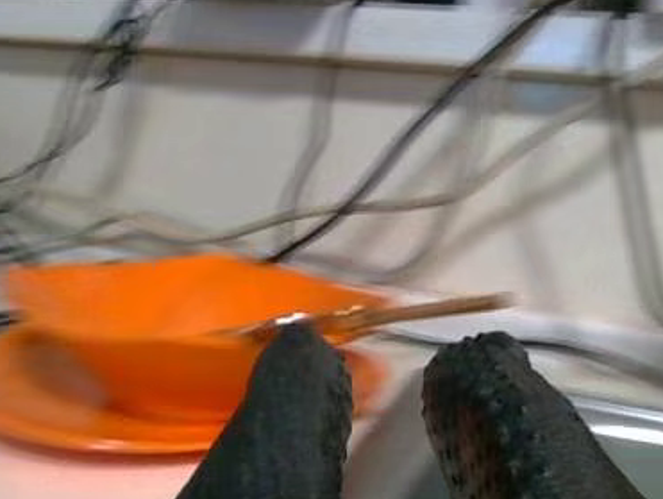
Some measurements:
Distance from camera to the surface at (208, 317): does it exceed 180 millimeters?
yep
Checking: how far is the surface at (547, 20) from my camera right now? (Unit: millimeters) Number only.
466
Tell me which of the surface at (579, 498) and the surface at (440, 422) sits nearer to the lens.
surface at (579, 498)
Work out how far the surface at (249, 467) is from the camera's viewpoint. (Unit: millimeters) Number only.
66
From the camera, how far is the surface at (234, 478)? (Unit: millimeters) Number only.
65
